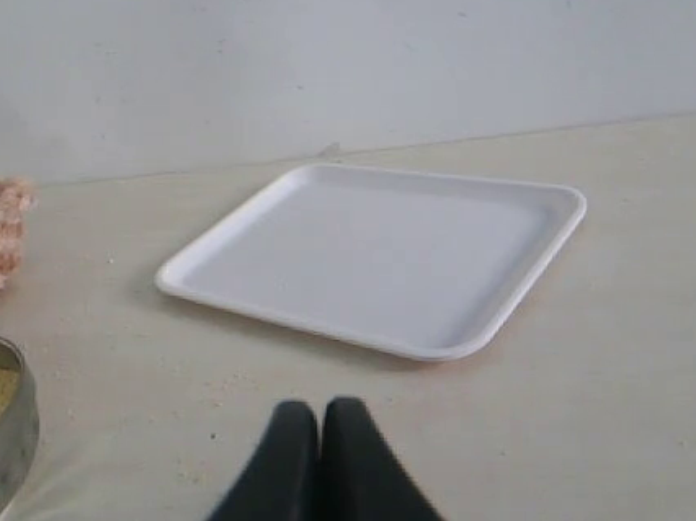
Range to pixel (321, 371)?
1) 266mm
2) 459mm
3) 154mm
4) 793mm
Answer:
2
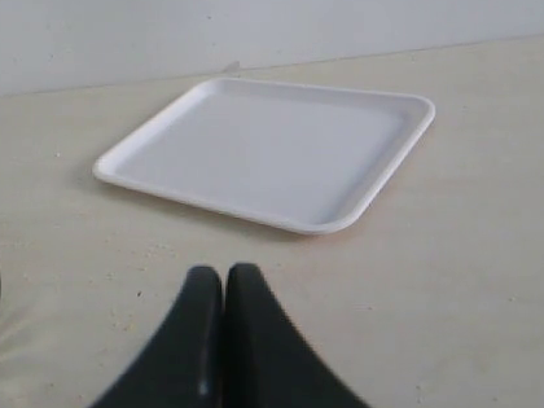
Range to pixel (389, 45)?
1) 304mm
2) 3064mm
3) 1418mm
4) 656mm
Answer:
4
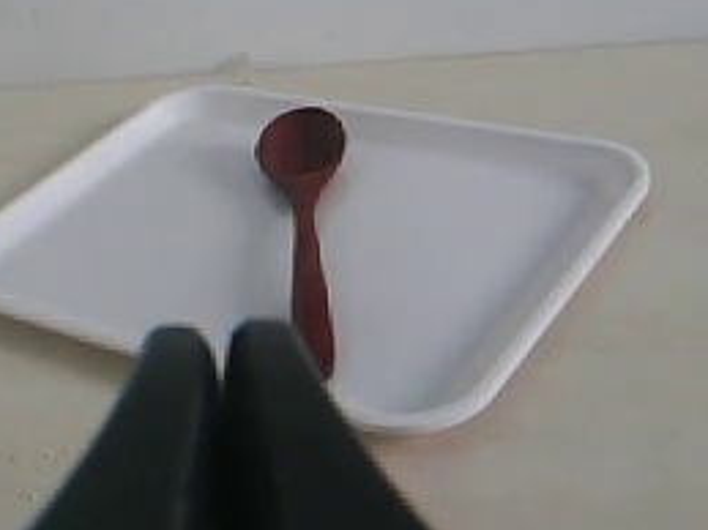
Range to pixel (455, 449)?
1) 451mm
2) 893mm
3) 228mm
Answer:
1
